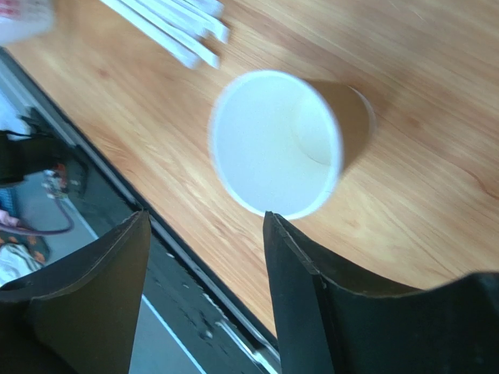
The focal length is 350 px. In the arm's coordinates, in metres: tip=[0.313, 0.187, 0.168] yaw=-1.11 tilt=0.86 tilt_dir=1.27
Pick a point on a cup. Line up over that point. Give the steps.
Cup: at (293, 125)
Where the gripper would land: (343, 147)
Offset right in the picture ≈ -0.039 m
Offset up in the picture ≈ 0.014 m
Picture right, in the arm's axes = (cos(yaw), sin(yaw)) = (cos(-1.11), sin(-1.11)) = (0.445, -0.896)
Picture up, in the arm's axes = (-sin(yaw), cos(yaw)) = (0.896, 0.445)
Move = offset right · picture right + offset up · picture up = -0.039 · (0.445, -0.896) + 0.014 · (0.896, 0.445) = (-0.005, 0.041) m
Goal = tip + move = (0.313, 0.187) + (-0.005, 0.041) = (0.308, 0.228) m
Length of the move = √((-0.005)² + 0.041²) = 0.041 m
Lined up to begin with (within 0.02 m)? 0.041 ≥ 0.02, so no
